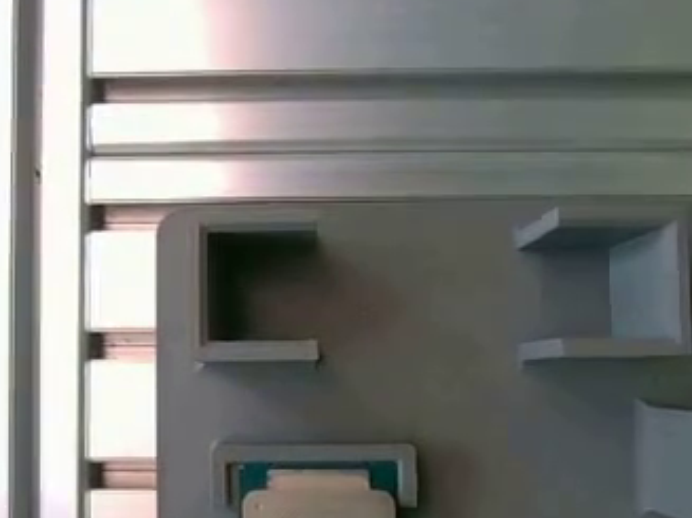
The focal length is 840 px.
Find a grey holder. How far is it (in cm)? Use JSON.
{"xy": [612, 263], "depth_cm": 24.4}
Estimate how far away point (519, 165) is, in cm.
25.7
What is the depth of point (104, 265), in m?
0.260
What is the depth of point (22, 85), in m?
0.264
